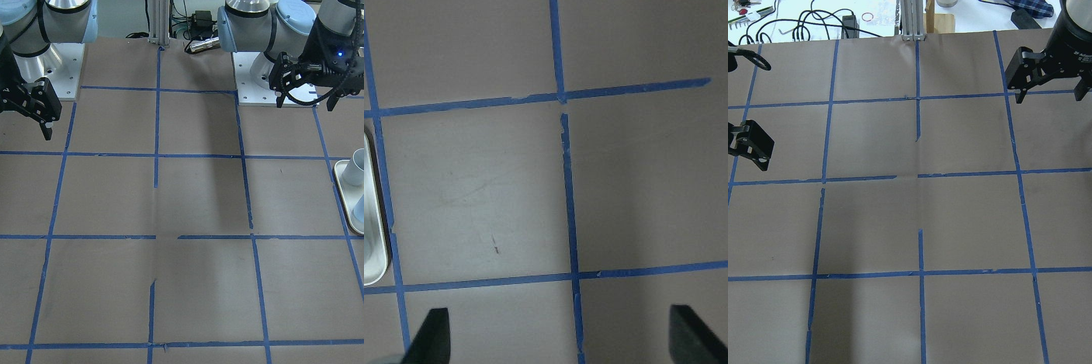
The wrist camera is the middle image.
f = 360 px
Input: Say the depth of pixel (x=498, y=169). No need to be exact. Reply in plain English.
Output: 0.47 m, roughly.
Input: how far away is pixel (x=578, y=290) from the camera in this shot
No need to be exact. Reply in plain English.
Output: I'd say 0.49 m.
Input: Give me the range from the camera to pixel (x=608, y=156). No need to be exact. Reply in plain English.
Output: 0.47 m or so.
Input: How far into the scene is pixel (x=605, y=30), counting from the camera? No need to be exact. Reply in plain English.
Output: About 0.45 m from the camera.
